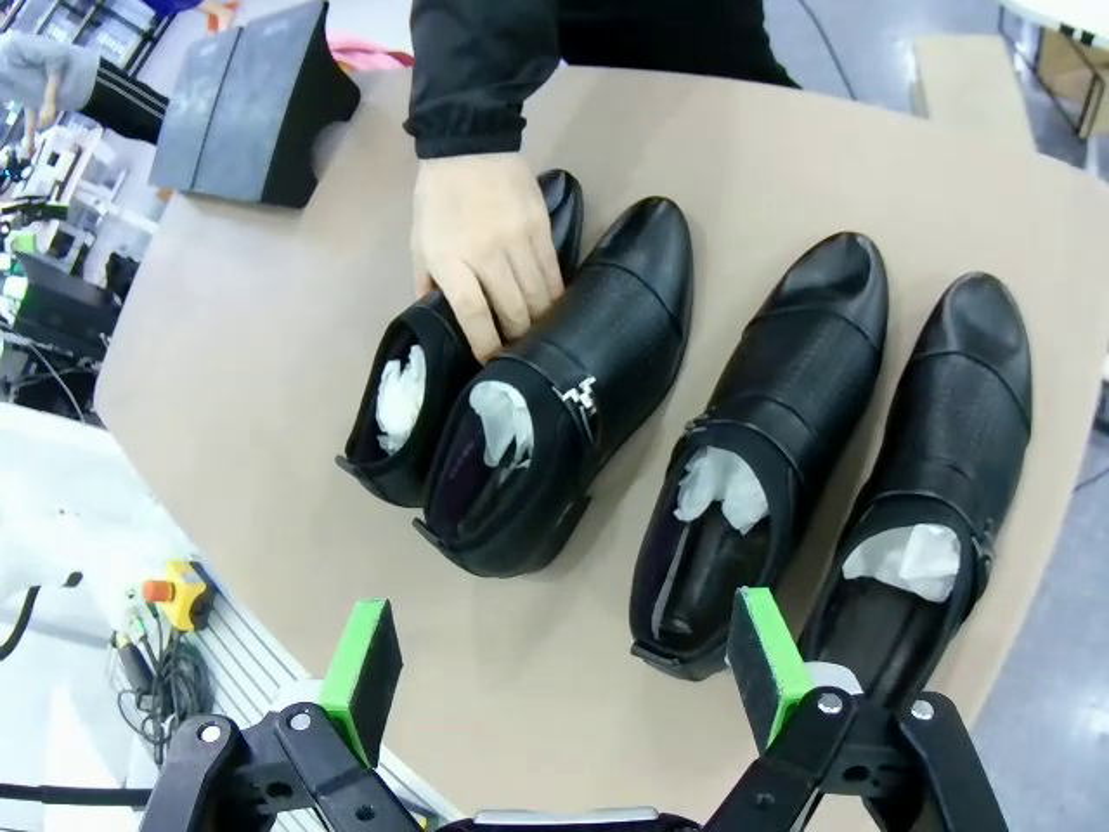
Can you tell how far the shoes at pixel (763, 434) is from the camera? 28.4 centimetres
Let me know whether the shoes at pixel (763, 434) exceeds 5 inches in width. no
